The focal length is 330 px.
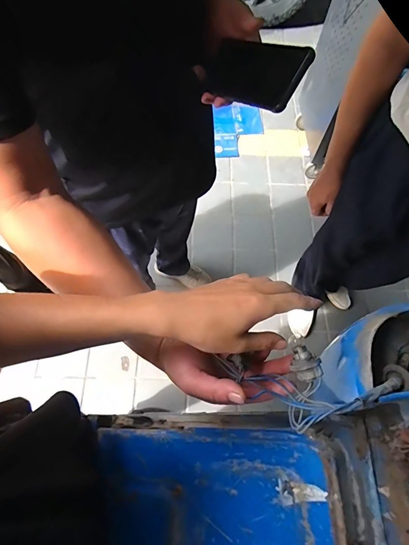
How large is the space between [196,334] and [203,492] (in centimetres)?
29.4

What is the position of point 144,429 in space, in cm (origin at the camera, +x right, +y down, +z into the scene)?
(-9.9, 26.1, 54.6)

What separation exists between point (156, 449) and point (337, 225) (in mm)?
654

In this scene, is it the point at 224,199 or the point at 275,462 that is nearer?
the point at 275,462

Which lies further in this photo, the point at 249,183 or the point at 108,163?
the point at 249,183

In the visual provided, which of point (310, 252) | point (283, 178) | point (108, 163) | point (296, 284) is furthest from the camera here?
point (283, 178)

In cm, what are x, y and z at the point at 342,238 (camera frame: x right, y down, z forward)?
(34.9, -8.7, 83.5)

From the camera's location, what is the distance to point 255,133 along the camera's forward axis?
1894mm

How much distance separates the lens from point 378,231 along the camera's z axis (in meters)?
0.729

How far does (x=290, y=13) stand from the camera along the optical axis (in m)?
2.062

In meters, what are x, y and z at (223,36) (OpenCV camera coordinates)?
(0.027, -0.331, 0.462)

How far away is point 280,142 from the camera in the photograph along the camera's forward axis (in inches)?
73.44

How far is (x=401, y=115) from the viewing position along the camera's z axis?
55.6 cm

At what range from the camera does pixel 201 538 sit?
434 millimetres

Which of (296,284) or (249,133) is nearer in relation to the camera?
(296,284)

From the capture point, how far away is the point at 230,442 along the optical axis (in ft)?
1.506

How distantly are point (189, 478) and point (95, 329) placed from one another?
0.312 meters

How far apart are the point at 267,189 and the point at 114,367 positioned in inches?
45.18

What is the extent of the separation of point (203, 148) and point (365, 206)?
0.373m

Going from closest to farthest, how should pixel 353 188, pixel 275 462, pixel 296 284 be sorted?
pixel 275 462, pixel 353 188, pixel 296 284

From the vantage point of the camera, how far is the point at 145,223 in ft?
2.493

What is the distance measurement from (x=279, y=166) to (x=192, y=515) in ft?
5.436

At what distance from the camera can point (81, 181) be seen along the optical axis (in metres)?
0.573
